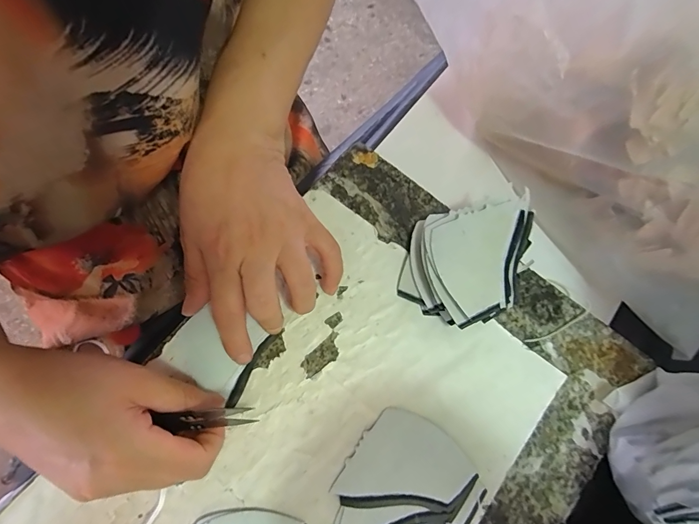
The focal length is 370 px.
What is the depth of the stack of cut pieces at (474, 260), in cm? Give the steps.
Edges: (403, 261), (520, 260)
Physical size: about 9.1 cm
Size in pixels = sqrt((520 - 403)^2 + (261 - 260)^2) = 117 px
Depth = focal length * physical size / size in pixels = 370 * 9.1 / 117 = 28.8 cm
